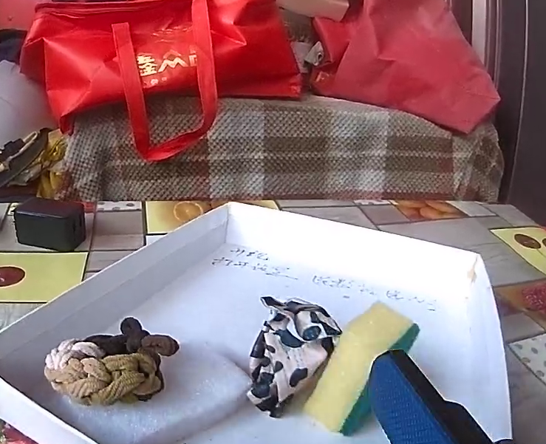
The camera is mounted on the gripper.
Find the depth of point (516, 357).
31 cm
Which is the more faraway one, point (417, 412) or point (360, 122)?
Point (360, 122)
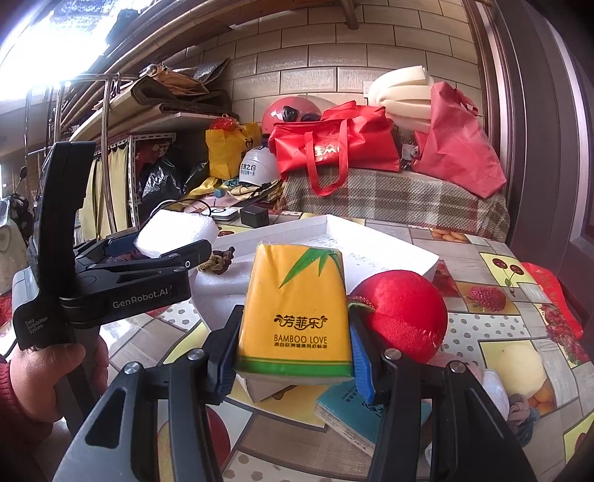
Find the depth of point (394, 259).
34 cm
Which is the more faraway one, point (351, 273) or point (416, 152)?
Point (416, 152)
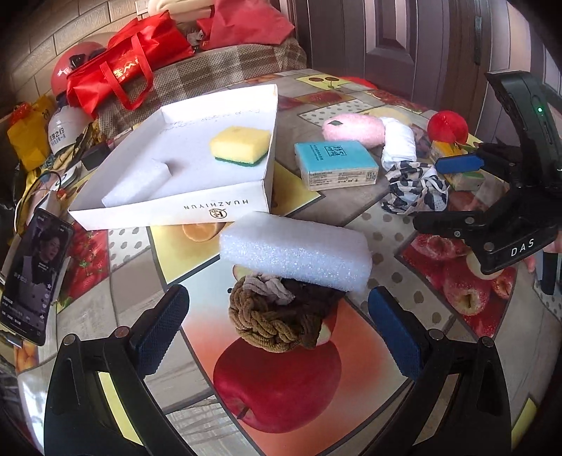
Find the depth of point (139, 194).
21 cm
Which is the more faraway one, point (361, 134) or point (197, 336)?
Point (361, 134)
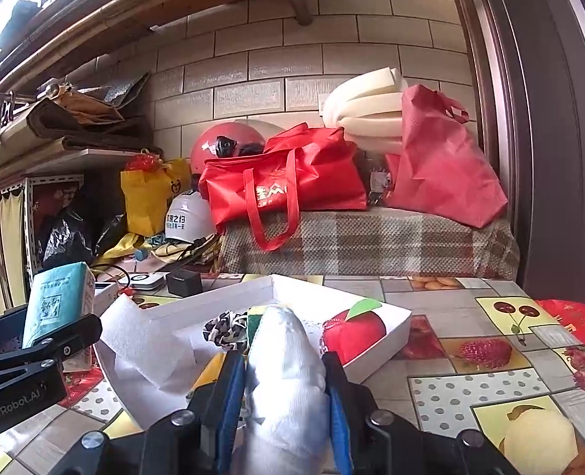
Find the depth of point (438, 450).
6 cm
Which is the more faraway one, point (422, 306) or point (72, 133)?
Point (72, 133)
